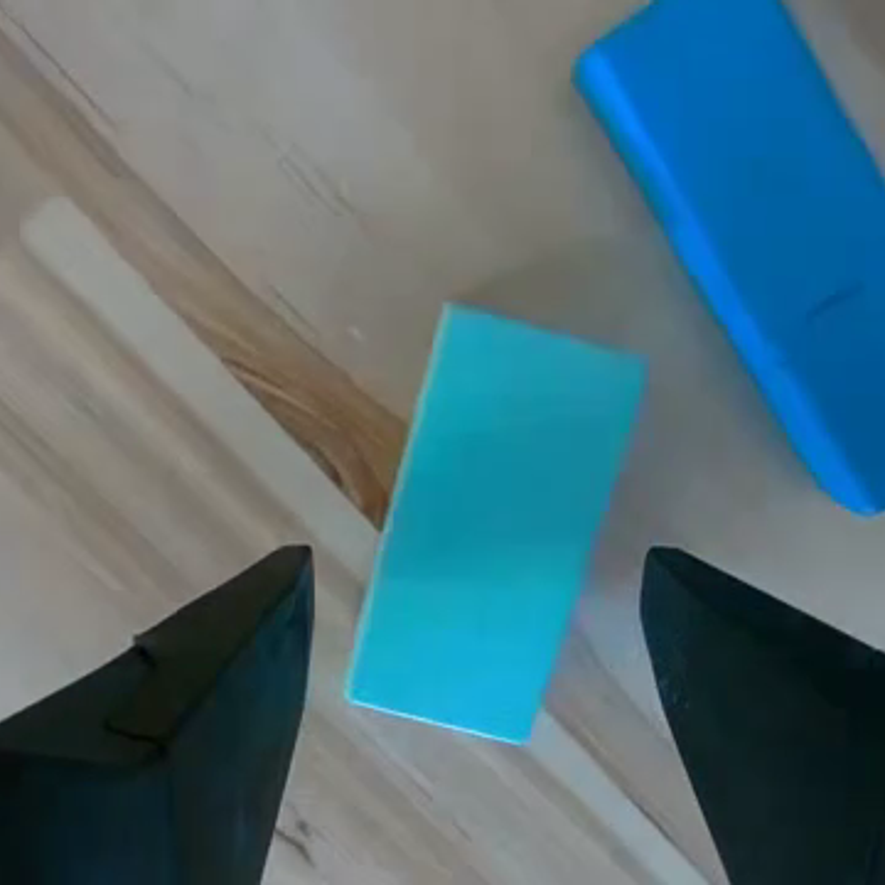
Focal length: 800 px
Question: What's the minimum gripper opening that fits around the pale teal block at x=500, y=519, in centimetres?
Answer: Around 2.9cm.

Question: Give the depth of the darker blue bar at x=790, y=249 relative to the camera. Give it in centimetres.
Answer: Around 10.3cm.

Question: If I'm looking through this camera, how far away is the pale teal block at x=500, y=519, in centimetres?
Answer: Around 11.0cm.

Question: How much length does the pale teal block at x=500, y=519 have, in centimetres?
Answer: Around 5.8cm.

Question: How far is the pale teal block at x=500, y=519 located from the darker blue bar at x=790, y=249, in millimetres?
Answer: Around 52mm.

